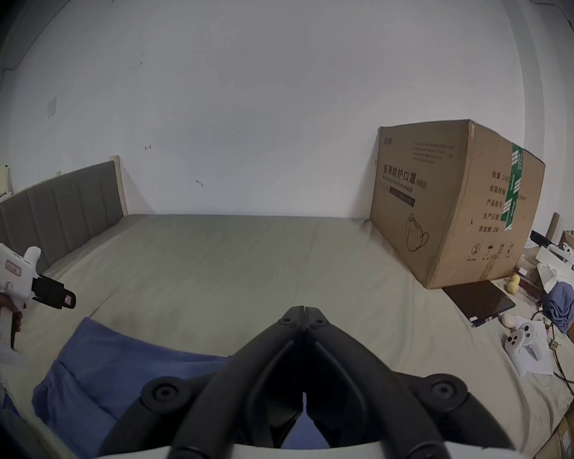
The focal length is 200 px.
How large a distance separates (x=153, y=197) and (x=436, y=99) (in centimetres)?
171.7

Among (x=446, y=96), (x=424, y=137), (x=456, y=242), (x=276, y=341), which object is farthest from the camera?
(x=446, y=96)

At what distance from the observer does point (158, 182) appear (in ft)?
3.279

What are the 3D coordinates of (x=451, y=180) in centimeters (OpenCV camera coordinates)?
(42.8, -12.8, 40.1)

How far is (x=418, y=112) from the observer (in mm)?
792

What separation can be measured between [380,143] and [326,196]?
39.4 cm

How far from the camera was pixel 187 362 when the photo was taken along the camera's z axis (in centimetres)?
29.7

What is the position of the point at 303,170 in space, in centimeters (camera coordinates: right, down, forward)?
(7.9, -29.0, 96.6)

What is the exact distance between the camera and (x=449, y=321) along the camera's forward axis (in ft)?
1.187

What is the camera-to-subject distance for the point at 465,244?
422mm

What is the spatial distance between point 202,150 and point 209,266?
2.114 feet

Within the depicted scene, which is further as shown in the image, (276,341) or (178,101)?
(178,101)

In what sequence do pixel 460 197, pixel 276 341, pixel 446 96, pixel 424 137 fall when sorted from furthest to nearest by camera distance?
pixel 446 96 > pixel 424 137 > pixel 460 197 > pixel 276 341

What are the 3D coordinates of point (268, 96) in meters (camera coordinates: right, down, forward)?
(-0.099, -0.629, 0.822)

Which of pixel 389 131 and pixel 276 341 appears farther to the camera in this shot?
pixel 389 131

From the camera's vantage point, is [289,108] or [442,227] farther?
[289,108]

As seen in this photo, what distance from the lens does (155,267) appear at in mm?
571

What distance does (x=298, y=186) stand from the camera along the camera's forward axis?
0.998 metres

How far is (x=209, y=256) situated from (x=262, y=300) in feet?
0.931

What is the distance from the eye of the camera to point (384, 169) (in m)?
0.843

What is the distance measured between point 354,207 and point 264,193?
0.479 metres

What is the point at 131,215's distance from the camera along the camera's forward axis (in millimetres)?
1037

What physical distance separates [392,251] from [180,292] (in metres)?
0.740
